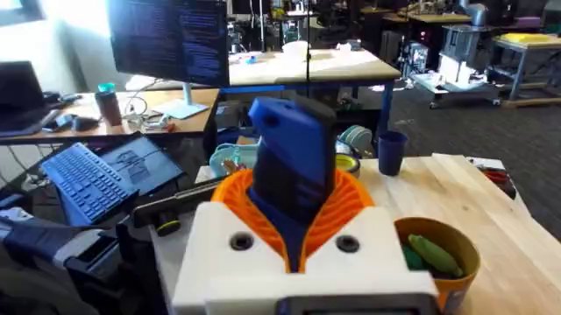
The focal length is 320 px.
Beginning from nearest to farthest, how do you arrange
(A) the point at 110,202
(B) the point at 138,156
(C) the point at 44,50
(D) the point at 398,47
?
(A) the point at 110,202 → (B) the point at 138,156 → (C) the point at 44,50 → (D) the point at 398,47

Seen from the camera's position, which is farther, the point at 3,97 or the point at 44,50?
the point at 44,50

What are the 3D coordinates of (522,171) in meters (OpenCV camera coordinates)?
(1.868, 0.150, 2.511)

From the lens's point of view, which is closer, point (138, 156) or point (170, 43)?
point (138, 156)

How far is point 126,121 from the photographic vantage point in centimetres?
161.7

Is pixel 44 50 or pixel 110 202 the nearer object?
pixel 110 202

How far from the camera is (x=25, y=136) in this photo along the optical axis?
1530mm

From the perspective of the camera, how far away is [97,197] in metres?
0.841

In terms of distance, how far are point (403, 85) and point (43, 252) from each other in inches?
184.45

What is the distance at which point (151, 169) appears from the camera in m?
0.952

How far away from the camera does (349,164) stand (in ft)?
2.835

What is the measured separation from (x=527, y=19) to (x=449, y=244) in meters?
4.797

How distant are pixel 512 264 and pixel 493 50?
442.2cm

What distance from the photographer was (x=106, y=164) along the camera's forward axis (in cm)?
96.9

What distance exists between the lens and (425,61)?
4.494 metres

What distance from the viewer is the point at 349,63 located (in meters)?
2.591

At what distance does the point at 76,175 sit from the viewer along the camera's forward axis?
931 millimetres

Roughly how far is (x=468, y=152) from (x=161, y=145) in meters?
2.528

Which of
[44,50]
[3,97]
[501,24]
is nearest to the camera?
[3,97]

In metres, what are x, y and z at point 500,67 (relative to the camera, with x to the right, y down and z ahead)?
(2.761, -1.095, 4.104)

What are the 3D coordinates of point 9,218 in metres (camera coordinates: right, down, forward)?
(-0.375, 0.089, 0.437)

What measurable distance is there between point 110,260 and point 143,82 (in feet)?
6.681

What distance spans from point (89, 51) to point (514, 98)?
471.7 centimetres
